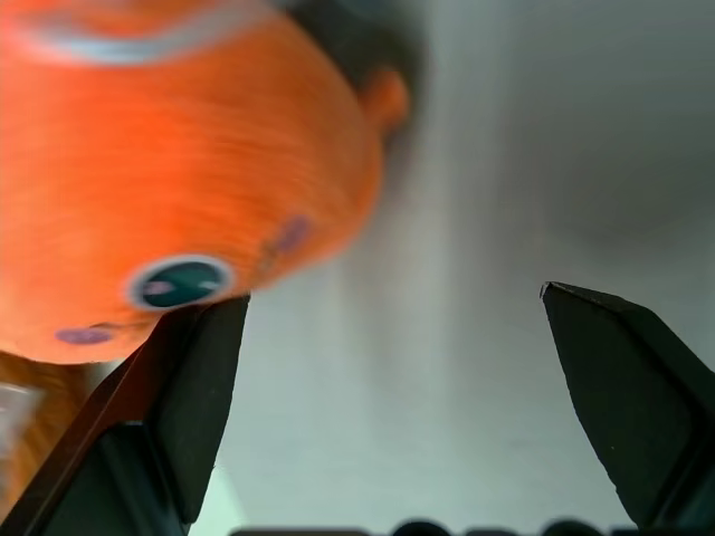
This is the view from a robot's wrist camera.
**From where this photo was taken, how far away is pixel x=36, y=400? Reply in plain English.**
Pixel x=36, y=400 sits about 24.4 cm away.

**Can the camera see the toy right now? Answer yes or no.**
Yes.

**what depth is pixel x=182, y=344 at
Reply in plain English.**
6.9 cm.

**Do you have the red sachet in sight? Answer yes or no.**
No.

